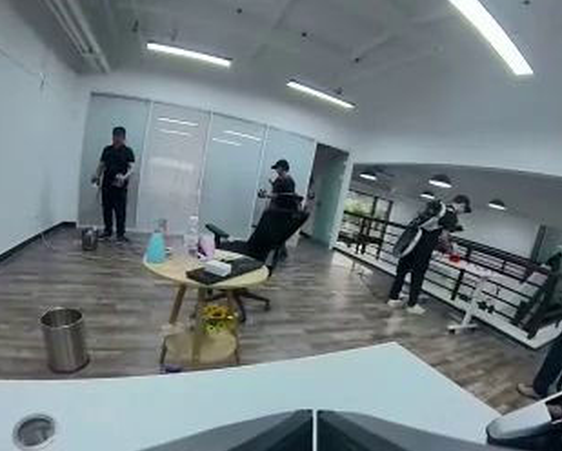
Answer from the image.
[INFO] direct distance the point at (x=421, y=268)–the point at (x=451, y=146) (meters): 2.16
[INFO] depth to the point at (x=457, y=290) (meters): 3.58
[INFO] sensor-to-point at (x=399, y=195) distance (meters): 5.66
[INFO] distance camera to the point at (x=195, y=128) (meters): 5.06
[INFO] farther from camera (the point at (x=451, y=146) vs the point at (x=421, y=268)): point at (x=451, y=146)
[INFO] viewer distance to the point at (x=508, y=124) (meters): 2.97
